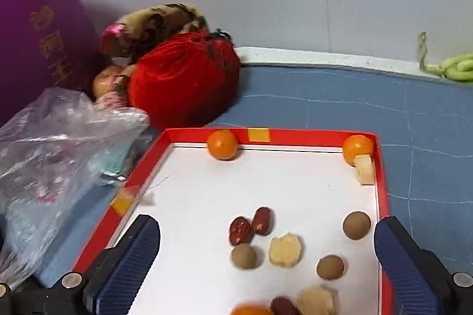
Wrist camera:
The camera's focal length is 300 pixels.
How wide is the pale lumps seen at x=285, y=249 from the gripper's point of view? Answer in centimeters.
Approximately 2.8 cm.
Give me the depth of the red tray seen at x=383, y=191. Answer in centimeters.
It's about 25.4 cm away.
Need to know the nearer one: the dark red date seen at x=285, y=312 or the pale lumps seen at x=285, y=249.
It's the dark red date.
